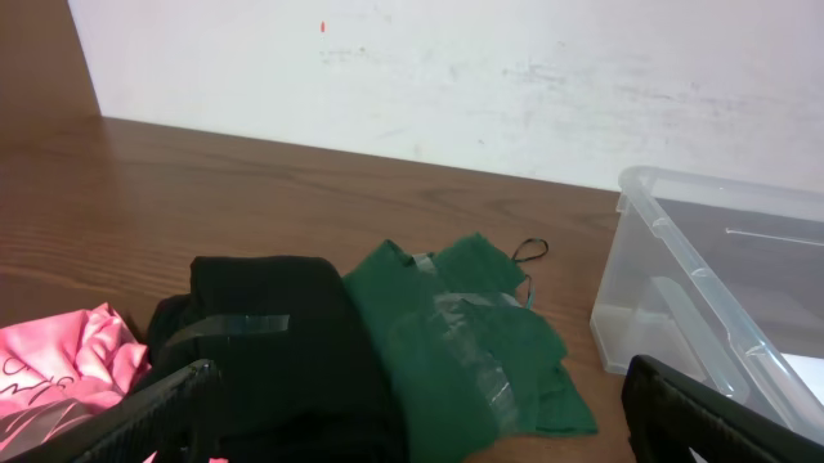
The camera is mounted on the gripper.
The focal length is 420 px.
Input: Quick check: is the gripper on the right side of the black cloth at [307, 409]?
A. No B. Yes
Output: B
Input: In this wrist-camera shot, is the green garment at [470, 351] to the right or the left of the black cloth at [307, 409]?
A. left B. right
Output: B
